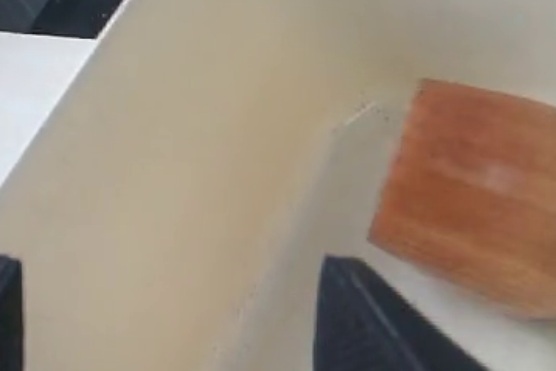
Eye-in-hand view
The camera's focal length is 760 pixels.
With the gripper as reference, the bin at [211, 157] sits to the right.
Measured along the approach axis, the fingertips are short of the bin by 20.6 cm.
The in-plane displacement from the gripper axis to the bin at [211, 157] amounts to 1.9 cm right and 6.7 cm down.
